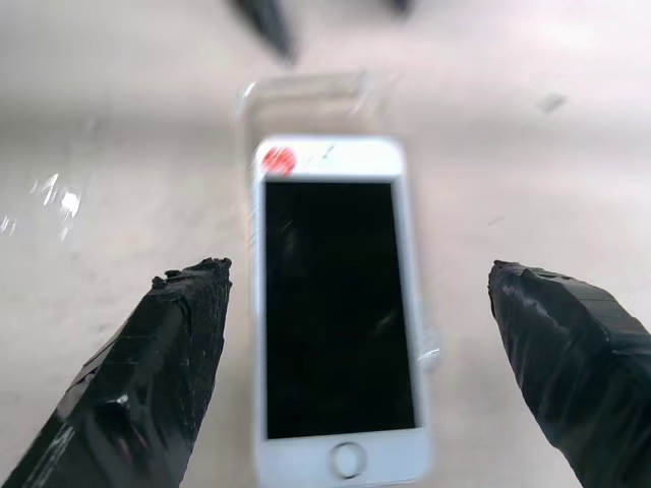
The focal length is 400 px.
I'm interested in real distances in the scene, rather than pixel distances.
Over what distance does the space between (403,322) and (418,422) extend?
0.03 metres

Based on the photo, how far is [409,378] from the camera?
0.14m

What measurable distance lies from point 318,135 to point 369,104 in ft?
0.10

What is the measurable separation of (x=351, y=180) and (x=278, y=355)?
0.07 metres

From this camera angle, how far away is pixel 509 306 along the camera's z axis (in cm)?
8.9

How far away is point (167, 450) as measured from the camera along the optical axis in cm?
6.4

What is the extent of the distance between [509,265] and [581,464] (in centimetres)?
4.2

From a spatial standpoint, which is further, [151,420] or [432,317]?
[432,317]

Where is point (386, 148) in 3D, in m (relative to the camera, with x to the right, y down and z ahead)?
(0.027, -0.039, 0.165)

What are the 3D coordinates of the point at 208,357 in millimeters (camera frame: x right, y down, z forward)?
(-23, 23, 82)

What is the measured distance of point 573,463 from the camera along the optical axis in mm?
70

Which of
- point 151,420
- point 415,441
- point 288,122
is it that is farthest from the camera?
point 288,122

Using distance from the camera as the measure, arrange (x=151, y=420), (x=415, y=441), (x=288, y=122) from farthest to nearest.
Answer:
(x=288, y=122), (x=415, y=441), (x=151, y=420)

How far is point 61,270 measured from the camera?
0.14 meters

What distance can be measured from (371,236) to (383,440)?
0.07m

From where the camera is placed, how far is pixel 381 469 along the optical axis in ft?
0.41

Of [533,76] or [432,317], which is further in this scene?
[533,76]

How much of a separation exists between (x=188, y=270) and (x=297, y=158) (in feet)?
0.26

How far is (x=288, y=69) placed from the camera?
6.94 inches

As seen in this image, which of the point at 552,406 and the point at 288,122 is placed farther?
the point at 288,122

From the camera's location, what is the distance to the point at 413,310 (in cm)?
14.5

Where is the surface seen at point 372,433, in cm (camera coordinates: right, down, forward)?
(1.7, 6.1, 12.9)

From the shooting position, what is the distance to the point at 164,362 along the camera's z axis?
63 millimetres
